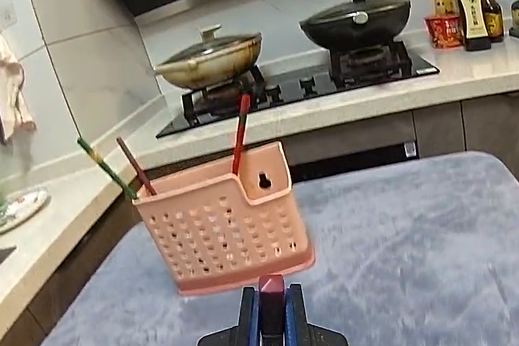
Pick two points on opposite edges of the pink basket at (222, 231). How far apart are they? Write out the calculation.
Real span ≈ 17.9 cm
Opposite edges: (156, 245), (295, 203)
Apparent span = √((295 − 156)² + (245 − 203)²) = 145 px
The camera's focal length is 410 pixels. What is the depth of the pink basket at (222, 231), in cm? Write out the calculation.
Depth = focal length × real span ÷ apparent span = 410 × 17.9 ÷ 145 = 50.6 cm
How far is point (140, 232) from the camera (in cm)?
74.4
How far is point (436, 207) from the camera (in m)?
0.519
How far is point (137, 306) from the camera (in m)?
0.526
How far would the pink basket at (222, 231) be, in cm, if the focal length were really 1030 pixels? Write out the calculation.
Depth = focal length × real span ÷ apparent span = 1030 × 17.9 ÷ 145 = 127.2 cm
